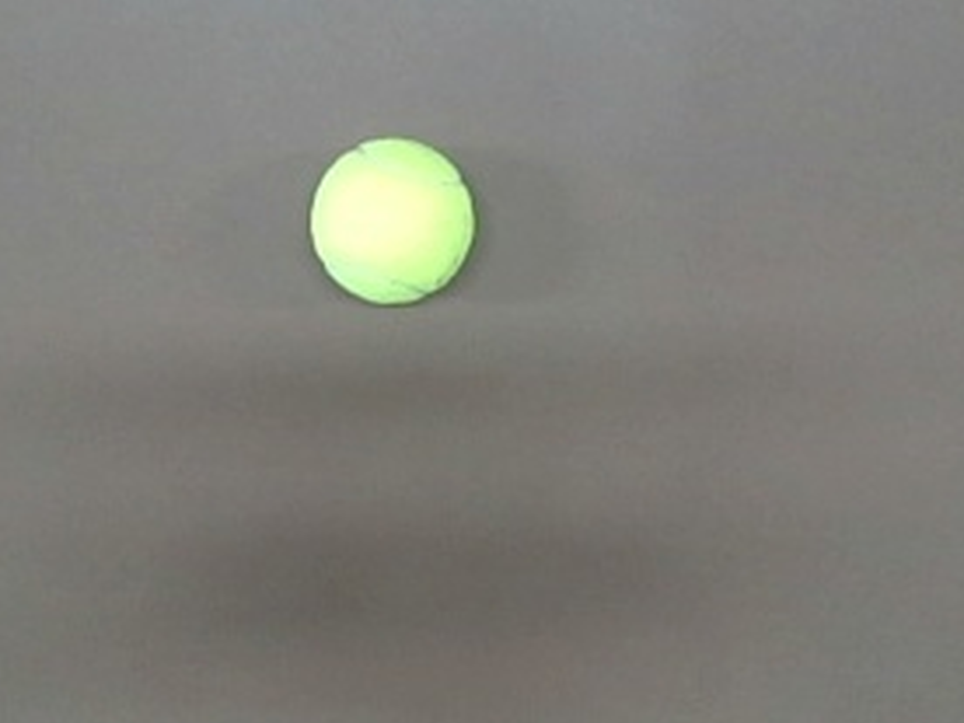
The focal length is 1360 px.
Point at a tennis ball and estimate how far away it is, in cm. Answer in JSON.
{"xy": [389, 211], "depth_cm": 52.8}
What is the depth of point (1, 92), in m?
0.57
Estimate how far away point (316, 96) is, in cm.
56.7
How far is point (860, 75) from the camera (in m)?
0.56
